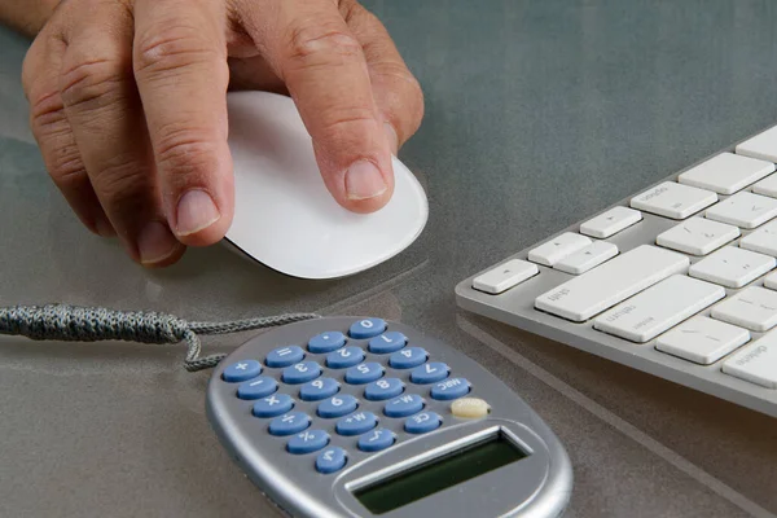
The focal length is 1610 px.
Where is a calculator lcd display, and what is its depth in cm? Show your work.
Position in the image: (439, 474)
Opposite edges: (361, 504), (516, 446)
Apparent size = sqrt((516 - 361)**2 + (504 - 446)**2) = 165 px
True size ~ 4.2 cm
Depth = focal length * true size / apparent size = 1610 * 4.2 / 165 = 41.0 cm
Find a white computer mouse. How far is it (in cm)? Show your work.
Position in the image: (304, 201)
Opposite edges: (229, 136), (382, 260)
Apparent size = sqrt((382 - 229)**2 + (260 - 136)**2) = 197 px
True size ~ 6.5 cm
Depth = focal length * true size / apparent size = 1610 * 6.5 / 197 = 53.1 cm
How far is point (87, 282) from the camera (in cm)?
54.6
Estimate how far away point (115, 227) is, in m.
0.568
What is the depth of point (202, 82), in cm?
54.1
